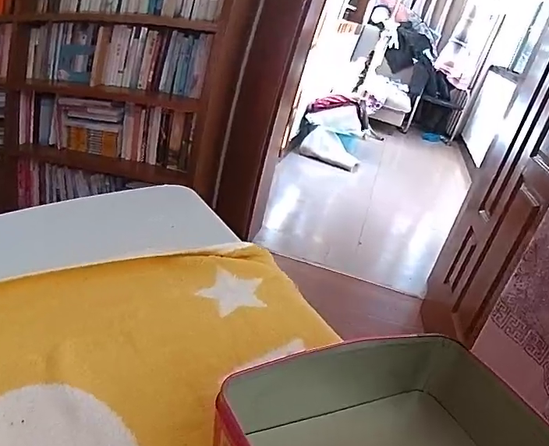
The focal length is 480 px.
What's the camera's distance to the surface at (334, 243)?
It's about 213.2 centimetres away.

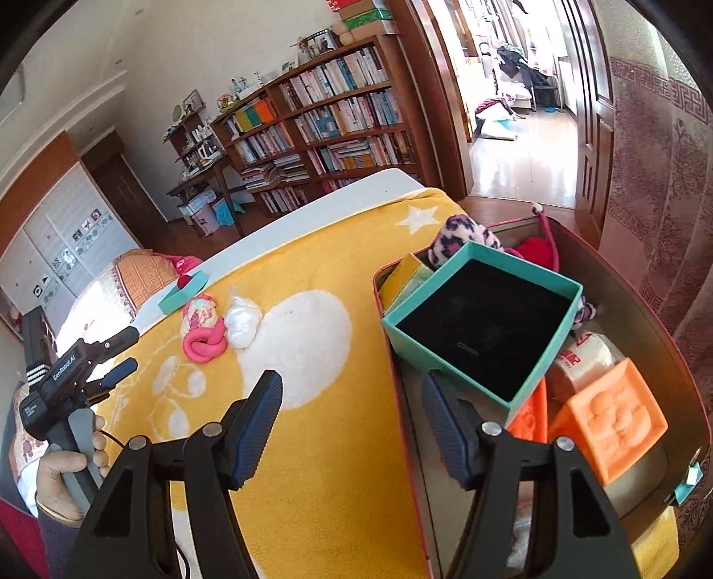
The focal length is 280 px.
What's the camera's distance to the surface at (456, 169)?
It's about 142.7 centimetres away.

